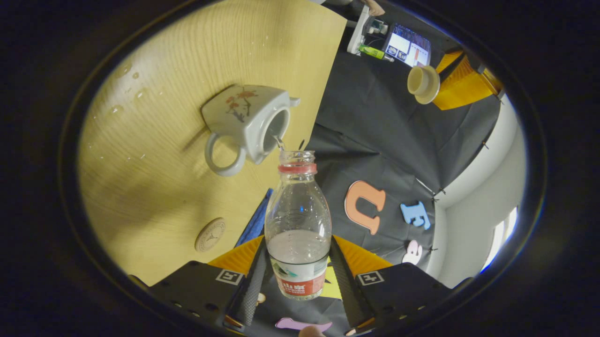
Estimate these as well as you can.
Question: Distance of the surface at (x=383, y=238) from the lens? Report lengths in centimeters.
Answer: It's about 69 centimeters away.

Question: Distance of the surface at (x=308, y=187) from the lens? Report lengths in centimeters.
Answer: Maybe 11 centimeters.

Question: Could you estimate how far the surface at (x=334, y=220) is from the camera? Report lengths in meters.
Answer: Close to 0.72 meters.

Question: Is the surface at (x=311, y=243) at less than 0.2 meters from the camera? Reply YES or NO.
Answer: YES

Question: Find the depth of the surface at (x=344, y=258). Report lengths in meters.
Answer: It's roughly 0.10 meters from the lens.

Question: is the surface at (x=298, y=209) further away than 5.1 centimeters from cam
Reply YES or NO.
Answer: YES

